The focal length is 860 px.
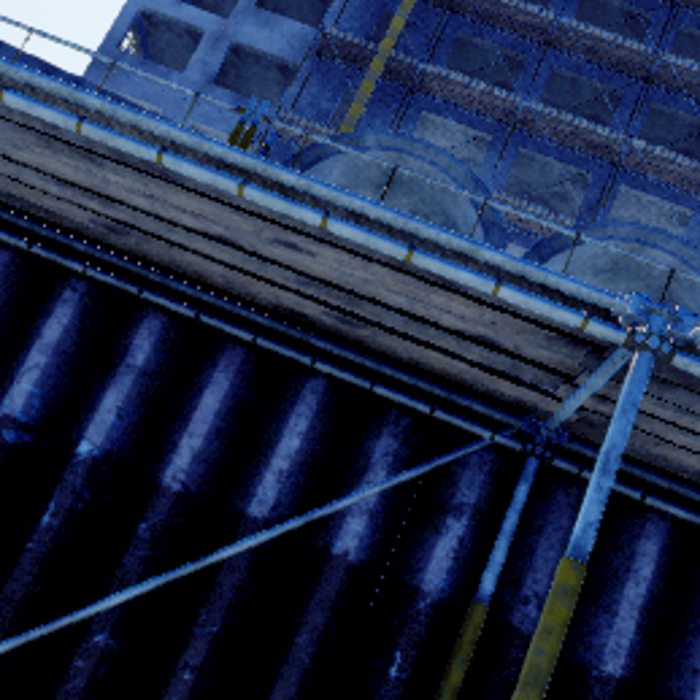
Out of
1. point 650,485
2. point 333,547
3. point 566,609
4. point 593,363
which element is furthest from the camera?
point 650,485

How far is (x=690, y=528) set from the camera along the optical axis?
15.9 feet

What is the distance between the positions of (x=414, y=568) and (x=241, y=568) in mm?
927

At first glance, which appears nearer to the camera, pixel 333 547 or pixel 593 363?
pixel 593 363

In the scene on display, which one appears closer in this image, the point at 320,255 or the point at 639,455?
the point at 320,255

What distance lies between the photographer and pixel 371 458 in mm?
4730

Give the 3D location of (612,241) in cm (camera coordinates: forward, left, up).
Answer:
(602, -174, 69)

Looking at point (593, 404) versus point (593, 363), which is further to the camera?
point (593, 404)

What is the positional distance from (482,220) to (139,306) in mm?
2394

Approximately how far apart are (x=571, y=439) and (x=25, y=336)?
3.13 metres

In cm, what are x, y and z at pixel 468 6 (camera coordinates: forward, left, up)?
(3577, -450, 1316)

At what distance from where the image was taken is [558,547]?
462 cm

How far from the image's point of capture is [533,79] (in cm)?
3343

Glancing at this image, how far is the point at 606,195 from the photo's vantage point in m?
31.8

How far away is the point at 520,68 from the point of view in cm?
3737

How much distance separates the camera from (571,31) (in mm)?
34904

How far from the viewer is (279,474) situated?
15.3 ft

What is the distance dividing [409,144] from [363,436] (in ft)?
7.55

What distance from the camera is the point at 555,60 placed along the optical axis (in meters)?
36.0

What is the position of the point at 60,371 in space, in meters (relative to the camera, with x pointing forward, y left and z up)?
(4.86, 1.66, -0.14)

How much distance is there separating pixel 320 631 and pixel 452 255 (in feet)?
6.81

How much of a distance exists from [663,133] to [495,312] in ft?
120

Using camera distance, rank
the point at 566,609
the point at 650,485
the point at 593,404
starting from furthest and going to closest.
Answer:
1. the point at 650,485
2. the point at 593,404
3. the point at 566,609
